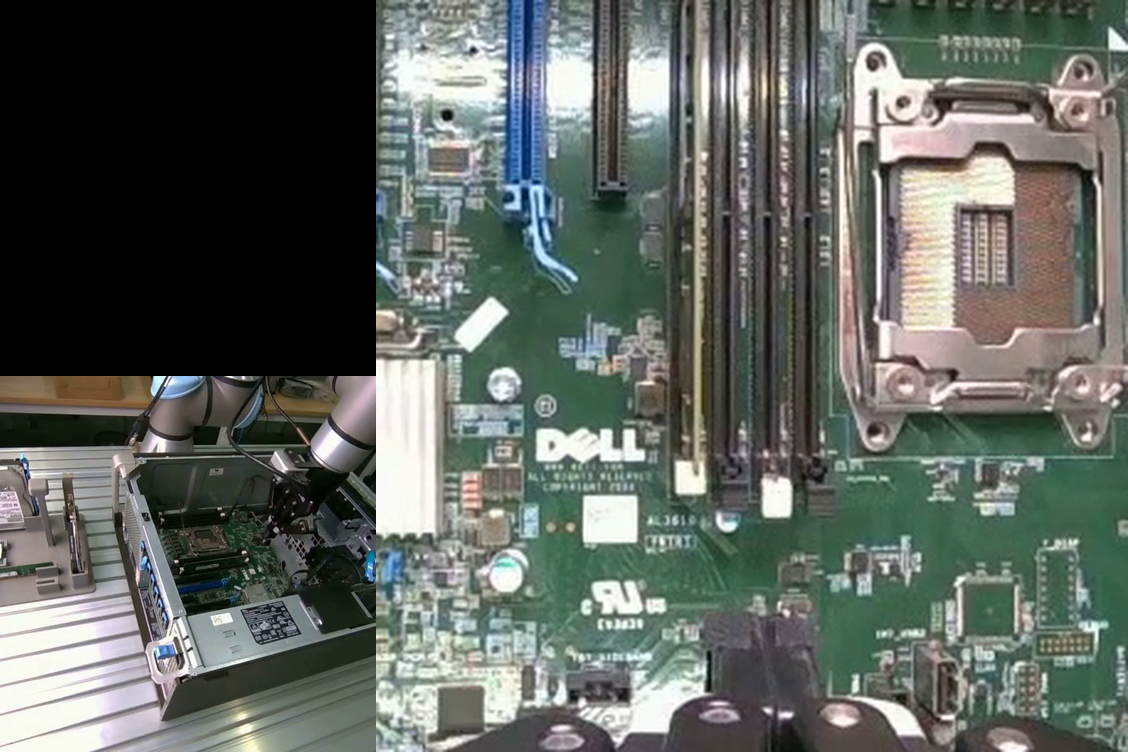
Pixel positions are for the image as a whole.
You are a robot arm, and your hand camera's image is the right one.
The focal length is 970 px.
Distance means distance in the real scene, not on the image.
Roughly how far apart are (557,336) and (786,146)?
7.4 centimetres

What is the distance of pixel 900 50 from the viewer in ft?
0.819

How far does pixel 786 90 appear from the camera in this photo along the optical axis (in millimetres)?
243

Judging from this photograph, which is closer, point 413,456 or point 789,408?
point 413,456

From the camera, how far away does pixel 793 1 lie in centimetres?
24.3

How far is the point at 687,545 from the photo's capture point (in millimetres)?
240

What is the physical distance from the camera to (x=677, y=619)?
0.240 m

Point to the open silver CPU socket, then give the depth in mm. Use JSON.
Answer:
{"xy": [981, 252], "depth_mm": 252}

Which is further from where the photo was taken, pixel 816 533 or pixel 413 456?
pixel 816 533

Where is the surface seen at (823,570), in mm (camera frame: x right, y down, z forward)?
(18, 49, 247)

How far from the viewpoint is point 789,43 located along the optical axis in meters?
0.243

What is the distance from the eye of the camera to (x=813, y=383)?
0.790 ft

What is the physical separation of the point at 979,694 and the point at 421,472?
15.0 cm

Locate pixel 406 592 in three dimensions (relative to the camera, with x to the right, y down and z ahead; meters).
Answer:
(-0.083, 0.052, 0.229)

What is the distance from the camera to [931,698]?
0.239 meters

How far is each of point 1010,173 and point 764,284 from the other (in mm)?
71

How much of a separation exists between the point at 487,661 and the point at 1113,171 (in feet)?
0.663

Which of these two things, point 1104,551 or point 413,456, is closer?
point 413,456
